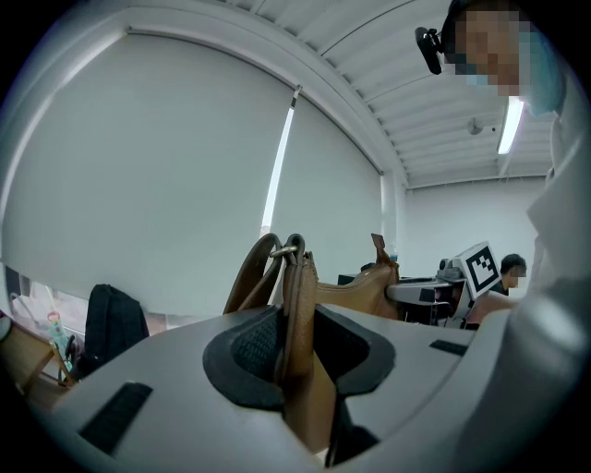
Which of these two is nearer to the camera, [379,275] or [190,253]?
[379,275]

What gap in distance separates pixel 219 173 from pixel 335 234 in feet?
3.09

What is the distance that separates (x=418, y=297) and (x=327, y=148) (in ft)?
4.30

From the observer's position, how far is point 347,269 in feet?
4.12

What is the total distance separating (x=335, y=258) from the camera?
1139mm

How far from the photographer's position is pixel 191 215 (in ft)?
1.79

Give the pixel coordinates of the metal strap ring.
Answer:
[289, 248]

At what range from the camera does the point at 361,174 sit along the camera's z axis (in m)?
1.50

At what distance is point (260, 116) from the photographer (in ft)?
2.43

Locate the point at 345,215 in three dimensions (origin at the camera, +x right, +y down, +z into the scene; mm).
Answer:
(465, -185, 1243)

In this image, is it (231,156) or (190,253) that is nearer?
(190,253)

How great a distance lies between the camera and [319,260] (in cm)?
102.1

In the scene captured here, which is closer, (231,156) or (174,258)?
(174,258)

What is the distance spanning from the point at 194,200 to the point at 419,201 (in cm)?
341.0

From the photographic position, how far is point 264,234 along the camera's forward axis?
2.540 ft

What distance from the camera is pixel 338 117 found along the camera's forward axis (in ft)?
3.81

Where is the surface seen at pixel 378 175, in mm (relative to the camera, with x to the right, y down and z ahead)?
(1269, -919, 1868)

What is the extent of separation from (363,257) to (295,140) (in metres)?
1.32
